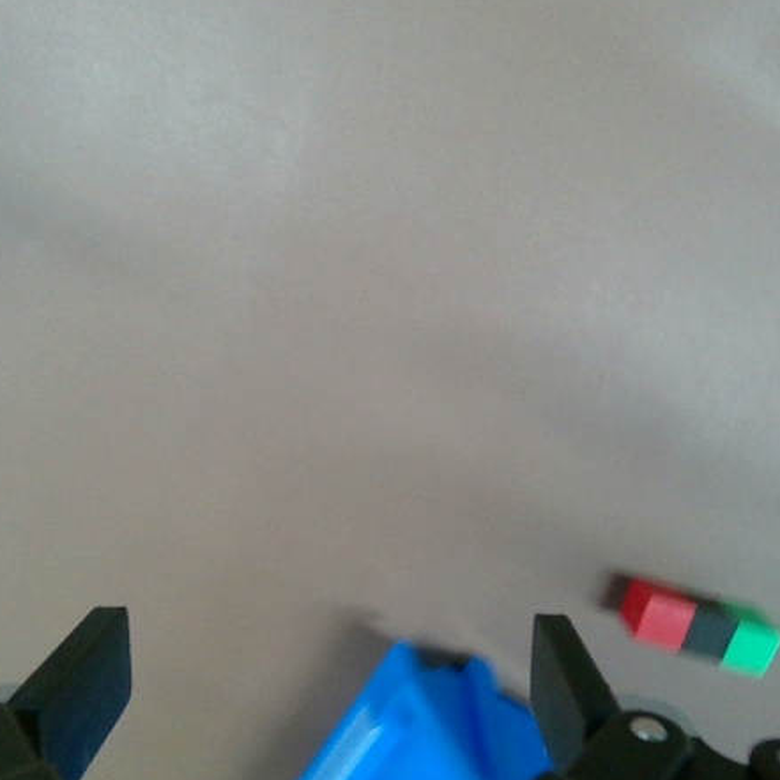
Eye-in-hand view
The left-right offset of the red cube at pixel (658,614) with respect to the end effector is 8.2 inches to the right.
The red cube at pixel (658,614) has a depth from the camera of 18.8 inches.
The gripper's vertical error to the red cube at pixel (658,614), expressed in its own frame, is 4.6 inches down.
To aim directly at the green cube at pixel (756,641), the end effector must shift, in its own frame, down.
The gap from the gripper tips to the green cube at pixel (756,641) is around 17.1 inches.
